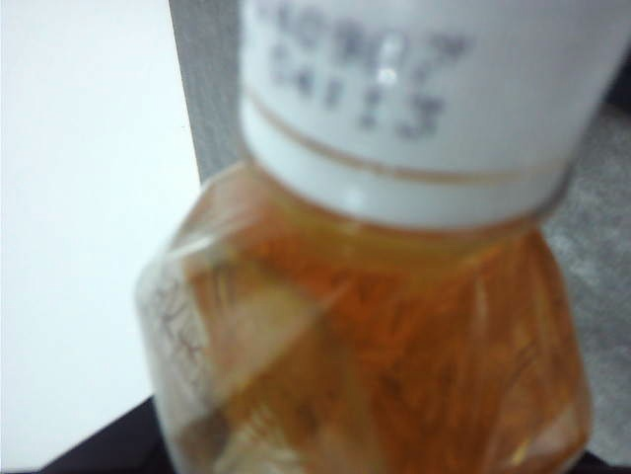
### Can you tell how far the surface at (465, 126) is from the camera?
approx. 21.3cm

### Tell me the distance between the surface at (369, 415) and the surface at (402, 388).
approx. 1.1cm

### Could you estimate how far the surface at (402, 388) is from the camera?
approx. 11.7cm

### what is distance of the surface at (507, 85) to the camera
approx. 18.7cm

